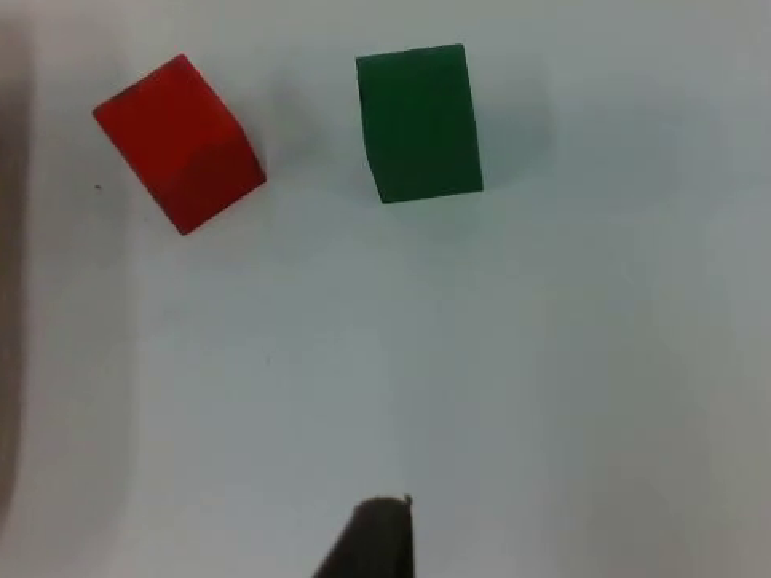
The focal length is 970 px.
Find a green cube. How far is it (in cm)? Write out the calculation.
Location: (417, 118)
Endpoints: (409, 50), (428, 197)
Size in pixels = √((428 − 409)² + (197 − 50)²) = 148 px
Actual size ≈ 6.8 cm
Depth = focal length × actual size ÷ size in pixels = 970 × 6.8 ÷ 148 = 44.6 cm
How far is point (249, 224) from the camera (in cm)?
46.4
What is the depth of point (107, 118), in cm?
43.2
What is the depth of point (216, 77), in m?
0.50
